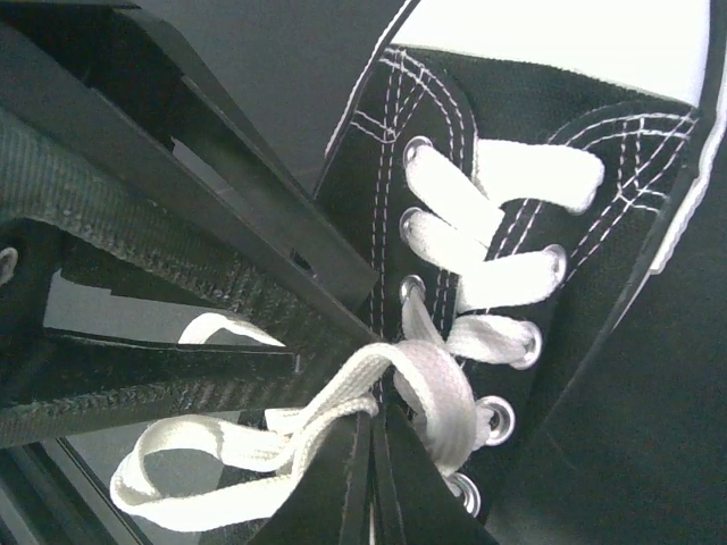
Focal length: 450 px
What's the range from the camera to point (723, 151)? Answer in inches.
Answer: approx. 4.4 inches
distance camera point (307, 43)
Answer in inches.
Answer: approx. 6.6 inches
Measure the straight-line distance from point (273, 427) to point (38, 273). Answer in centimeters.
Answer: approx. 5.6 centimeters
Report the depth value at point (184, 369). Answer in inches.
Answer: approx. 3.1 inches
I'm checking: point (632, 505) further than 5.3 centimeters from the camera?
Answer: yes
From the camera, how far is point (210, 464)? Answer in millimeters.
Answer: approx. 161 millimeters
